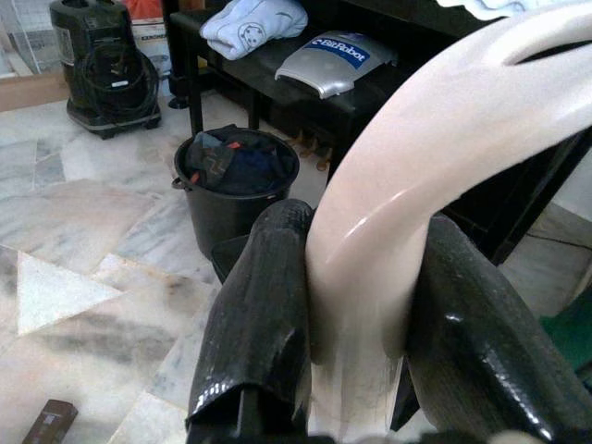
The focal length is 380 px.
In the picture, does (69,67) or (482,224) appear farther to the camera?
(69,67)

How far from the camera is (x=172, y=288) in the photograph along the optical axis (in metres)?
0.939

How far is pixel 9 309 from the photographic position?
85.6 cm

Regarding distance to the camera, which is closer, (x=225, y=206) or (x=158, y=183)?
(x=225, y=206)

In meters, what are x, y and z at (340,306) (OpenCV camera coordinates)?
(0.007, 0.016, 0.065)

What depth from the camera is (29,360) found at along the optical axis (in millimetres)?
782

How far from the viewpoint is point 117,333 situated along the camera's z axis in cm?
84.2

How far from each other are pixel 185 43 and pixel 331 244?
3.935 feet

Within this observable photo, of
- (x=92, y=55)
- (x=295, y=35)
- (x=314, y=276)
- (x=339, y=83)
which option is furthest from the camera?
(x=92, y=55)

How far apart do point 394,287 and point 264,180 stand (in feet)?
2.705

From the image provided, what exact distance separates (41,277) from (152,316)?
312 millimetres

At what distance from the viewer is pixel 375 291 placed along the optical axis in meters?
0.062

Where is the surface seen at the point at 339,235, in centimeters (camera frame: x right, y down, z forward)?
(0.6, 0.4, 5.9)

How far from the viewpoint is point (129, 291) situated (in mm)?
921

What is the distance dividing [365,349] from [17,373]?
961 mm

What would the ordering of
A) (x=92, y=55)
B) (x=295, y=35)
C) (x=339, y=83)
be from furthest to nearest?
(x=92, y=55) → (x=295, y=35) → (x=339, y=83)

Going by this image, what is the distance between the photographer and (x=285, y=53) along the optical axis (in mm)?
889

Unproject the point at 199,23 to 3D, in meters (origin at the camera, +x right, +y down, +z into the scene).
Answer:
(-0.275, -0.514, 1.018)

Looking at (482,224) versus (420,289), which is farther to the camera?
(482,224)

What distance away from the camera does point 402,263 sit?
61 mm

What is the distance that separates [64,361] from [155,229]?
40.4 cm

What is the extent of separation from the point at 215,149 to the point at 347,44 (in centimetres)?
38.4

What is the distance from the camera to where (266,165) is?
0.901 meters
